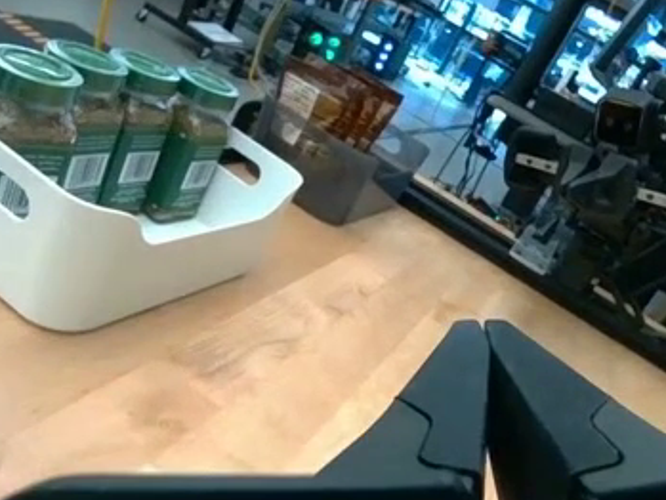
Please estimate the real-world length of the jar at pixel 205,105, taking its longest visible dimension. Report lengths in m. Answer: 0.112 m.
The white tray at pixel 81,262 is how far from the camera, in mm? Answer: 293 mm.
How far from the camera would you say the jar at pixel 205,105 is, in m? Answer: 0.426 m.
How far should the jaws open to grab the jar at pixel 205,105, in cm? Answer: 4.1 cm.
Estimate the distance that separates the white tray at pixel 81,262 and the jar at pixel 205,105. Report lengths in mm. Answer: 170 mm.
